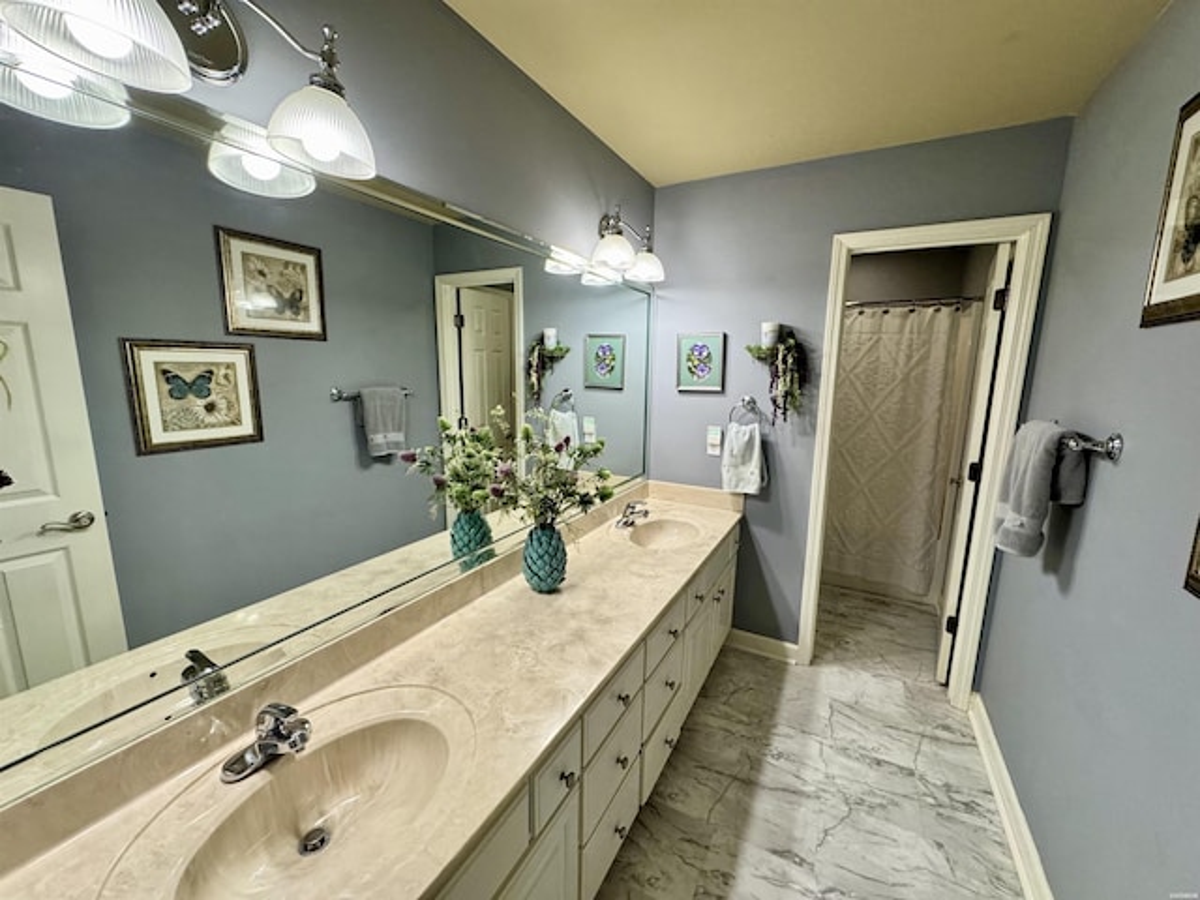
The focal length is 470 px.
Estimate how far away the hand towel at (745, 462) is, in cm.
233.0
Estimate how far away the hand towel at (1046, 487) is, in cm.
138.6
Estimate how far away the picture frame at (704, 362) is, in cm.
241.6
